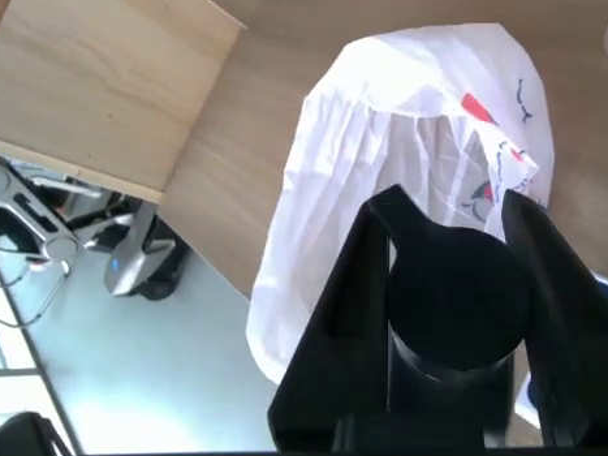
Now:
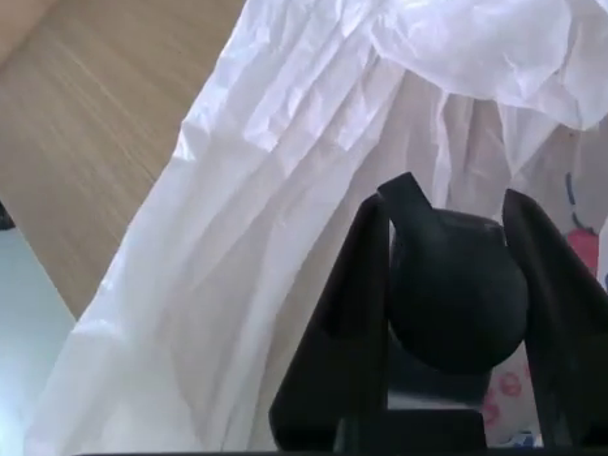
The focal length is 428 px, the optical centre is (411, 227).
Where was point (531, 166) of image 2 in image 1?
[470, 146]
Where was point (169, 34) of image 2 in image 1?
[265, 126]
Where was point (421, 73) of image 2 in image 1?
[400, 112]
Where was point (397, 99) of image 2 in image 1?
[392, 129]
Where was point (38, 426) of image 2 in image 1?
[249, 328]
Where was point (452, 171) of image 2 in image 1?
[429, 160]
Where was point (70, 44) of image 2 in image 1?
[211, 148]
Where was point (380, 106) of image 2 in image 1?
[383, 135]
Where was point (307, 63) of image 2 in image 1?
[339, 124]
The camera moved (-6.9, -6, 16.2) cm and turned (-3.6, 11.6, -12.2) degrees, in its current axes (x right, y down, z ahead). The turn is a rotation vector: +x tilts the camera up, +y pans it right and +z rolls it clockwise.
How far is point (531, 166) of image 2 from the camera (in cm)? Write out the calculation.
Match in image 1: (470, 146)
Lens distortion: small
With the camera's turn undone = (470, 146) rotated by (3.6, -11.6, 12.2) degrees = (402, 124)
Shift in x = 402 - 531 = -129 px
Pixels from centre = 402 - 411 = -9 px
Depth = (focal length × move right - pixels from centre × move ahead) / shift = (428 × (-6.9) - (-9) × 16.2) / (-129) = (-2953.2 - (-145.8)) / (-129) = -2807.4 / (-129) = 21.8 cm
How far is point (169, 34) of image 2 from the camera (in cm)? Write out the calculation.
Match in image 1: (265, 126)
Lens distortion: small
With the camera's turn undone = (265, 126) rotated by (3.6, -11.6, 12.2) degrees = (188, 44)
Shift in x = 188 - 169 = 19 px
Pixels from centre = 188 - 411 = -223 px
Depth = (focal length × move right - pixels from centre × move ahead) / shift = (428 × (-6.9) - (-223) × 16.2) / 19 = (-2953.2 - (-3612.6)) / 19 = 659.4 / 19 = 34.7 cm
